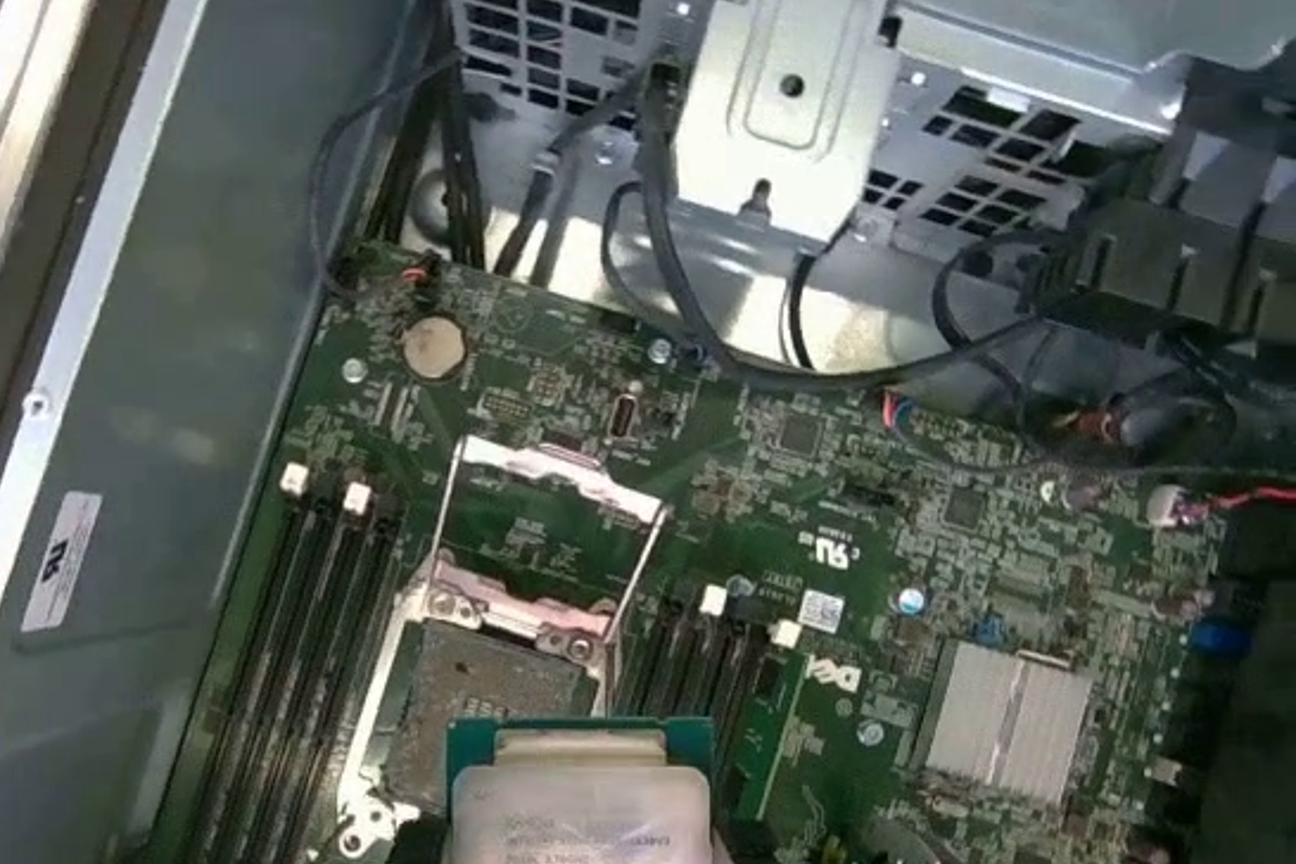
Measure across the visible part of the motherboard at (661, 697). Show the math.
Actual span ≈ 30.8 cm
Edges: (237, 569), (1162, 850)
Span in the image = √((1162 - 237)² + (850 - 569)²) = 967 px
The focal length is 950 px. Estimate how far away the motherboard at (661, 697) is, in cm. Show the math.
Depth = focal length · actual span / span in the image = 950 · 30.8 / 967 = 30.3 cm
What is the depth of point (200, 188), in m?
0.193
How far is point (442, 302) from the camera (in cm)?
31.3
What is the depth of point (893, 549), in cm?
30.6
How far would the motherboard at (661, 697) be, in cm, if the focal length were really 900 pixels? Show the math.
Depth = focal length · actual span / span in the image = 900 · 30.8 / 967 = 28.7 cm
